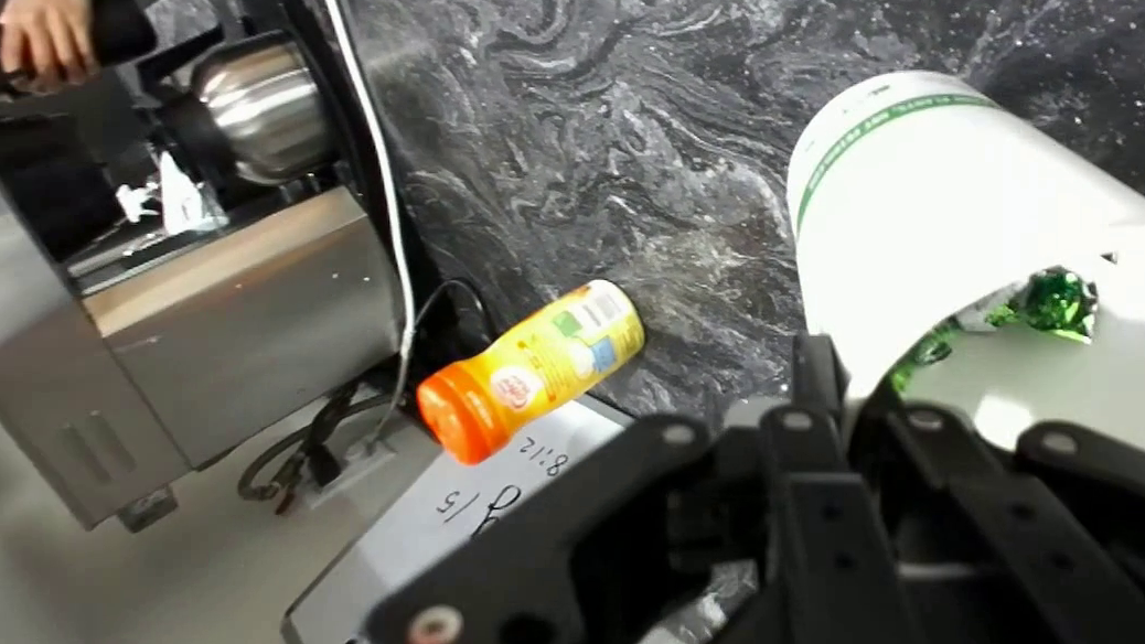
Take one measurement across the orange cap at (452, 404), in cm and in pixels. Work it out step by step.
Actual size ≈ 6.9 cm
Endpoints: (436, 372), (480, 461)
Size in pixels = √((480 - 436)² + (461 - 372)²) = 99 px
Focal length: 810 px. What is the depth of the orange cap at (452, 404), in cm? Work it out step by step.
Depth = focal length × actual size / size in pixels = 810 × 6.9 / 99 = 56.5 cm
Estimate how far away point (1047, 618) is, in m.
0.08
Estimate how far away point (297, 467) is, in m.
0.86
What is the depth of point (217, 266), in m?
0.80
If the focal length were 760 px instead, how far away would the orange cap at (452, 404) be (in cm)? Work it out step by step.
Depth = focal length × actual size / size in pixels = 760 × 6.9 / 99 = 53.0 cm
